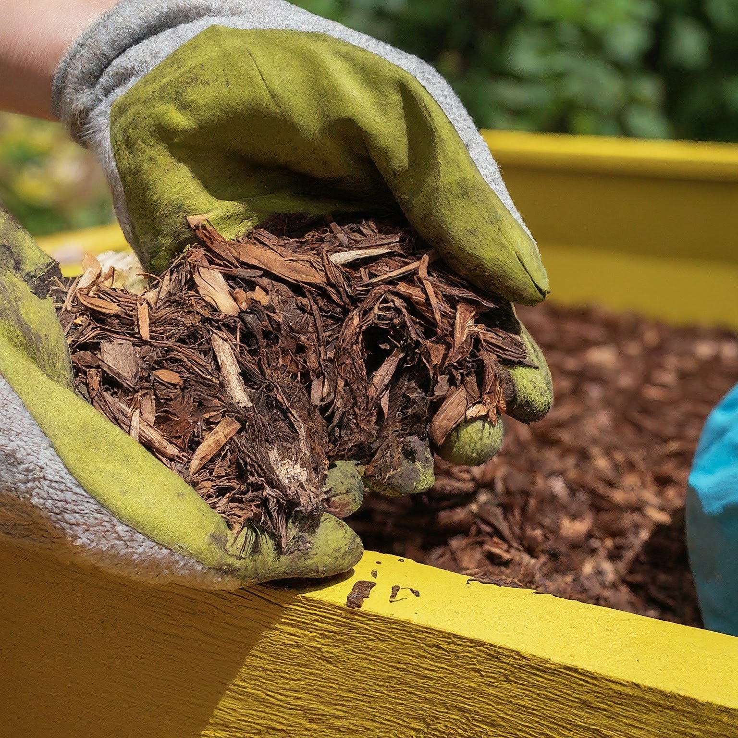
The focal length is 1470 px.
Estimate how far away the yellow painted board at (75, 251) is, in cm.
79.3
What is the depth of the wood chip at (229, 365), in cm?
41.8
